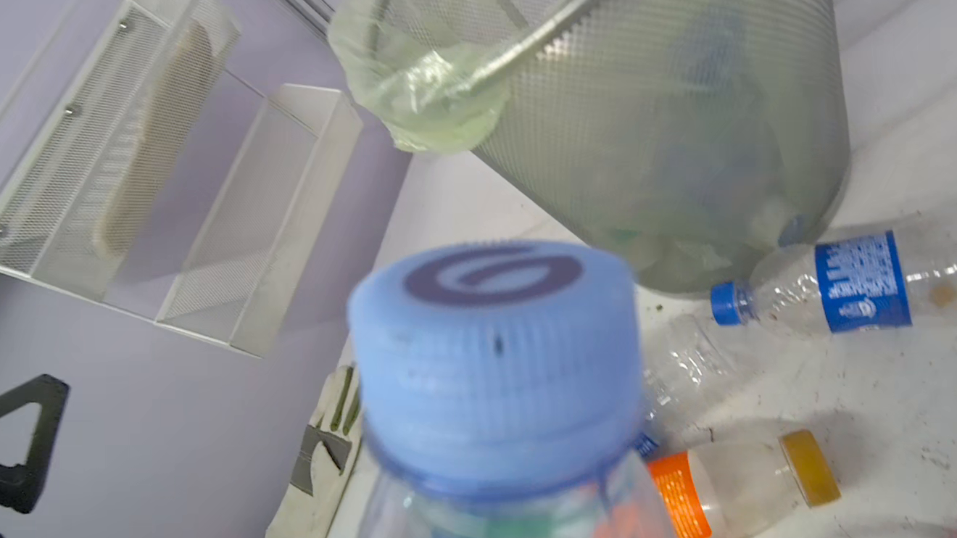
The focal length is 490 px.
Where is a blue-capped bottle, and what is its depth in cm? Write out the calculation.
Pixel: (917, 274)
Edge pixels: (852, 238), (870, 327)
Apparent size = √((870 − 852)² + (327 − 238)²) = 91 px
Actual size ≈ 5.2 cm
Depth = focal length × actual size ÷ apparent size = 490 × 5.2 ÷ 91 = 28.0 cm
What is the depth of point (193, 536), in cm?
63.7
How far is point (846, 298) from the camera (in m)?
0.294
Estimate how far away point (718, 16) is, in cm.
21.2
